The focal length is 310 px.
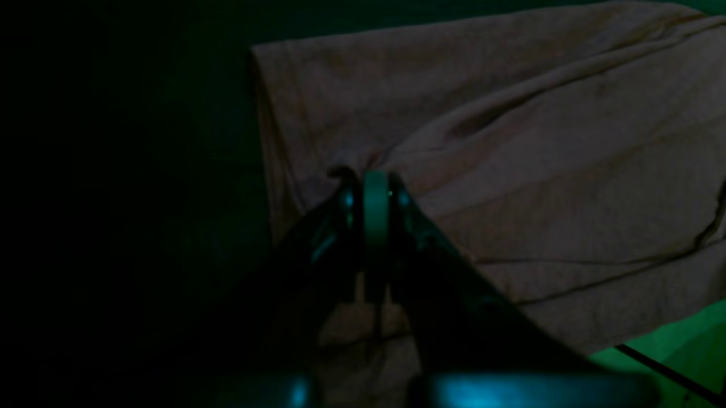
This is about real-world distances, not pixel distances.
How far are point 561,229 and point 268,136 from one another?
7.80 inches

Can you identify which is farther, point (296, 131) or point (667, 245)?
point (667, 245)

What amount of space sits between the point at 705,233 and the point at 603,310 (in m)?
0.120

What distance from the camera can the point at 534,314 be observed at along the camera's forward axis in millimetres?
206

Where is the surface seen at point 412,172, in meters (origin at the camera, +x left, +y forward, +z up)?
(-0.025, 0.180, 0.020)

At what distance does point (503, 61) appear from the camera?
18.9cm

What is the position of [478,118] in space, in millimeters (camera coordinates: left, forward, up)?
(-68, 189, 54)

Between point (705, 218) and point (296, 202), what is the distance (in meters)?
0.320

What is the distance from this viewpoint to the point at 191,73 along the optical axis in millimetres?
153

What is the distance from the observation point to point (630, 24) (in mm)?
210

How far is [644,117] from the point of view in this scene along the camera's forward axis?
0.221 m

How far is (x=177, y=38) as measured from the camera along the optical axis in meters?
0.150

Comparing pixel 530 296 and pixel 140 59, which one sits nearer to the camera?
pixel 140 59

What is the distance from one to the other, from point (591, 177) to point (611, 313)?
9.8 cm

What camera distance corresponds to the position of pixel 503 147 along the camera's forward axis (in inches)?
7.68

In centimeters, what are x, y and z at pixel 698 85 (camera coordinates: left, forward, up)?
(-25.3, 23.1, 9.3)

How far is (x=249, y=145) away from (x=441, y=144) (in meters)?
0.109

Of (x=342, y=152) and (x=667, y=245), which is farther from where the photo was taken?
(x=667, y=245)

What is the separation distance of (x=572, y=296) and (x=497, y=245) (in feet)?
0.228

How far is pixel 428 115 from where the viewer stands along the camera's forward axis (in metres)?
0.181

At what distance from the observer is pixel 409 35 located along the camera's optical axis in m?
0.174
